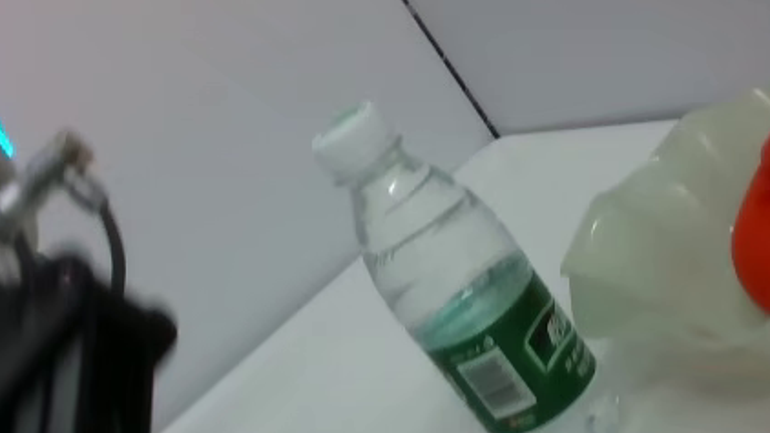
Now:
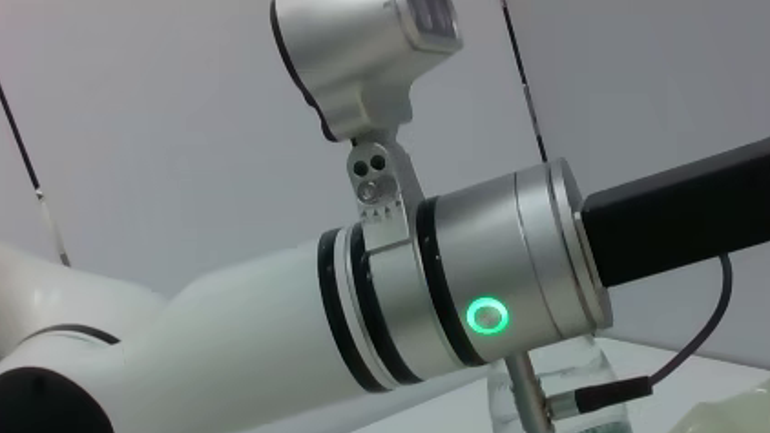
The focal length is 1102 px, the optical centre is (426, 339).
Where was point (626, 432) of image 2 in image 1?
[521, 260]
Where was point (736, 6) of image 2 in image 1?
out of view
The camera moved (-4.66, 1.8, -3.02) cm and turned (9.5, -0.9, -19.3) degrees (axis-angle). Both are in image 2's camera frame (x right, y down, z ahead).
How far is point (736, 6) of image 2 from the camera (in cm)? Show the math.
Match in image 1: out of view, so can't triangulate
Estimated depth ≈ 68.6 cm
